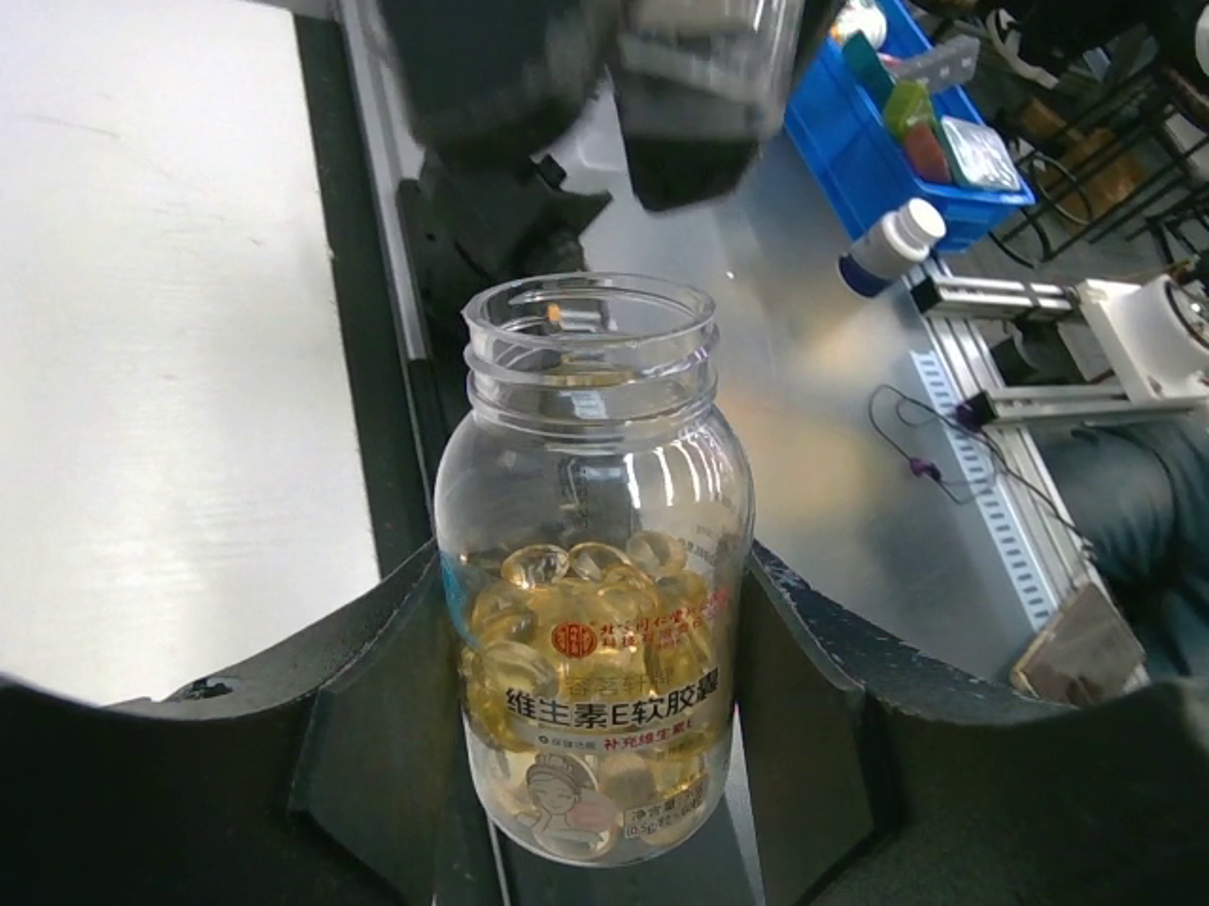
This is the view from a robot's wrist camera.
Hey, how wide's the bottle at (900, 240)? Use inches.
I'd say 1.9 in.
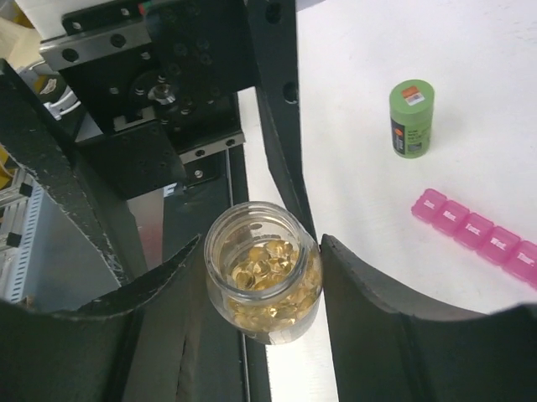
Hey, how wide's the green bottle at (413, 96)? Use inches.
I'd say 1.8 in.
